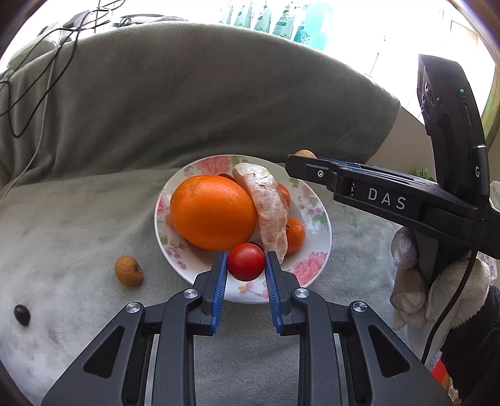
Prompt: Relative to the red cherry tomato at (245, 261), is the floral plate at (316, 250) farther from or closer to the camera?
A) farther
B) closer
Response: A)

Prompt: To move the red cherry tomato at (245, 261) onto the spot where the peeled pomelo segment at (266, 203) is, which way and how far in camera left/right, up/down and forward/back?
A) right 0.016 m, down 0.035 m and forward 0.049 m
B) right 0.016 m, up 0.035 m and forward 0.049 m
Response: B)

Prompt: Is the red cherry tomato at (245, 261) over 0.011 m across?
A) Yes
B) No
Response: A)

